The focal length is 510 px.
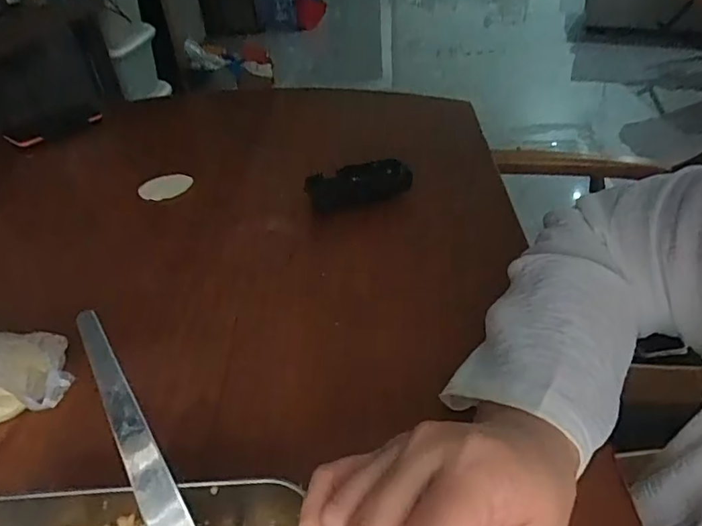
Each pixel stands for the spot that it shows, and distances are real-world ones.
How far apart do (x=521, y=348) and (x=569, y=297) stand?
5.1cm

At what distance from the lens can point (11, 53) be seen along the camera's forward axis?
104.3 cm

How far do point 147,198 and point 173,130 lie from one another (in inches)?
18.87

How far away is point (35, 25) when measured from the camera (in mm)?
1096

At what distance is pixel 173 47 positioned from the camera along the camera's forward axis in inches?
99.69

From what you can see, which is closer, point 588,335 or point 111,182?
point 588,335

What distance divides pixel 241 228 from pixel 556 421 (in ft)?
1.192

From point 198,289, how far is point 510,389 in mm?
268

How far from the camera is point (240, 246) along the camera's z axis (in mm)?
514

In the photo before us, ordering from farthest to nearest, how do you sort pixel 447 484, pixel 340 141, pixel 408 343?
1. pixel 340 141
2. pixel 408 343
3. pixel 447 484

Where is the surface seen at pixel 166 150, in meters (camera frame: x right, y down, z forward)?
(-0.386, -0.236, 1.072)

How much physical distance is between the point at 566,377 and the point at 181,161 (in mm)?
1000

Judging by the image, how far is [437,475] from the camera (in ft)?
0.629

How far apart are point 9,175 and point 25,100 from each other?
0.173 m

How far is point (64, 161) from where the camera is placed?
1139 mm

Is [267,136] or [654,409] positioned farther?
[267,136]

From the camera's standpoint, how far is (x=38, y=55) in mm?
1094

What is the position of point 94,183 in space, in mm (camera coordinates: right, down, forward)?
(-589, -184, 1181)

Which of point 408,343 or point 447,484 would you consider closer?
point 447,484

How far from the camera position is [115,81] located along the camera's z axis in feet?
4.538

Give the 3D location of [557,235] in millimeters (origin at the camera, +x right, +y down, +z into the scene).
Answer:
(152, -20, 377)

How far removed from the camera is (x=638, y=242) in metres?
0.346

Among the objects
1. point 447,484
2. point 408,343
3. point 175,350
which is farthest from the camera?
point 408,343
